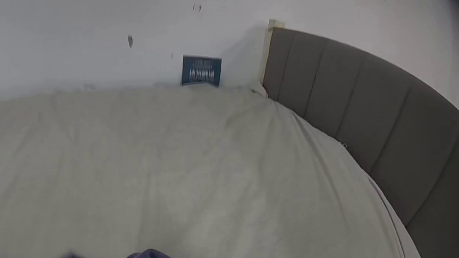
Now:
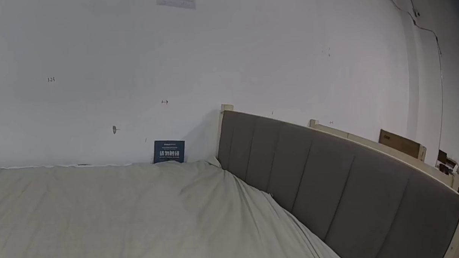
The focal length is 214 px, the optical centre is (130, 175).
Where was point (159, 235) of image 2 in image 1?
[203, 195]
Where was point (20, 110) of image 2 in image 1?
[10, 29]
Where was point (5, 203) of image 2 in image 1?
out of view
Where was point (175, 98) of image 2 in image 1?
[210, 5]
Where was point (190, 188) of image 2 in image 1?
[237, 120]
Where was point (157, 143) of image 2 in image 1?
[186, 59]
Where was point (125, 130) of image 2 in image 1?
[143, 43]
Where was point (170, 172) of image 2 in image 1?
[206, 98]
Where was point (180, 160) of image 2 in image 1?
[216, 83]
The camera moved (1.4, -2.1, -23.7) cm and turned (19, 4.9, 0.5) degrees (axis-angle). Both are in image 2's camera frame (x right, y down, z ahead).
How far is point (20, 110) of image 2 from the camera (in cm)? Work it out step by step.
In image 1: (10, 29)
Lens distortion: too large to triangulate
Estimated depth ~ 105.6 cm
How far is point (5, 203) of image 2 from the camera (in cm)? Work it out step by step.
In image 1: out of view, so can't triangulate
Estimated depth ~ 67.2 cm
